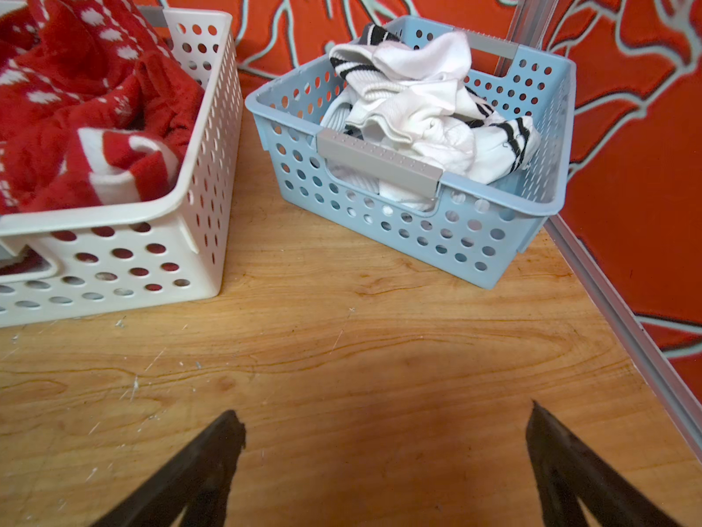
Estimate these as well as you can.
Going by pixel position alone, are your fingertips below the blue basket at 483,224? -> yes
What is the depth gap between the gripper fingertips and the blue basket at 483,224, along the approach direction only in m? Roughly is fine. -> ~0.11 m
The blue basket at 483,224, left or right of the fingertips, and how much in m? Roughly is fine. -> right: 0.06 m
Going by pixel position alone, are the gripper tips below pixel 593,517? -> no
